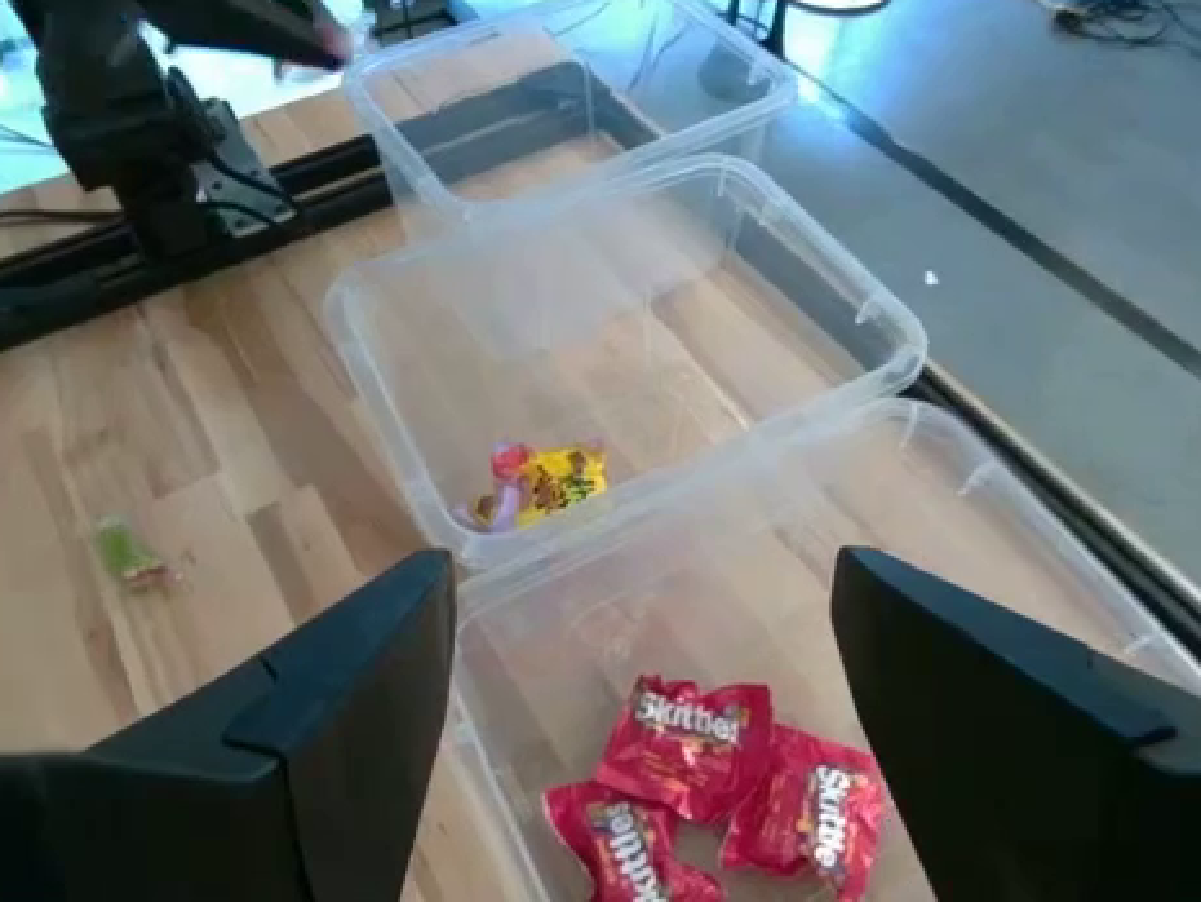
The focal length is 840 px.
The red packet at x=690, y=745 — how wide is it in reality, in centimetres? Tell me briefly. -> The red packet at x=690, y=745 has a width of 7.3 centimetres.
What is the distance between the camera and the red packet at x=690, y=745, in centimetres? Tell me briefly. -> The distance from the camera to the red packet at x=690, y=745 is 41.8 centimetres.
